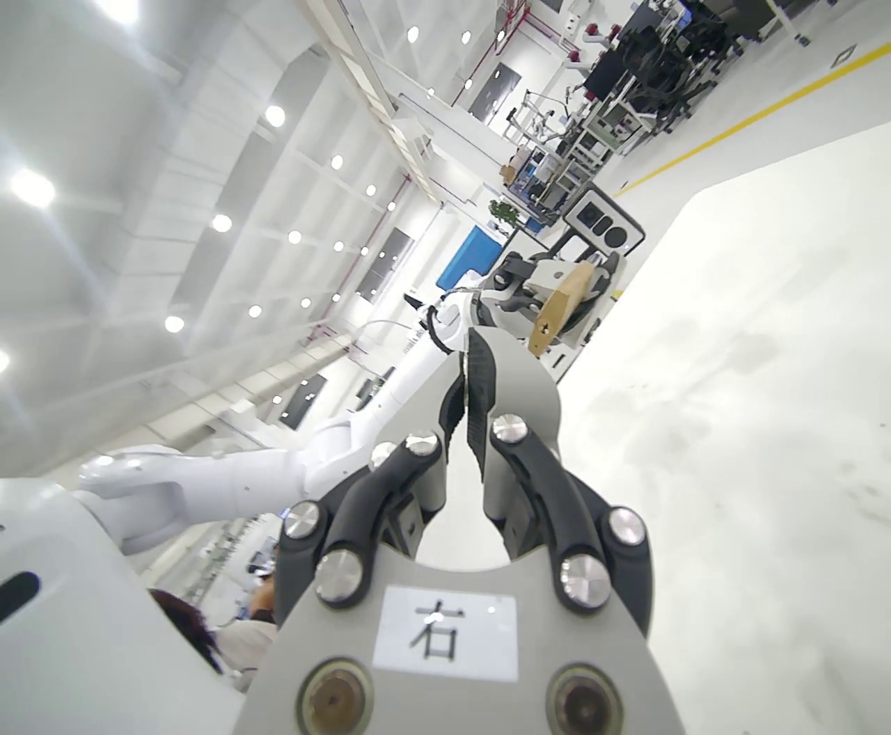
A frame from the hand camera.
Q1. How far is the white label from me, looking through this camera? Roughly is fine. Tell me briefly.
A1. Depth: 5 cm.

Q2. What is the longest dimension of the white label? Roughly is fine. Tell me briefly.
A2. 2 cm end to end.

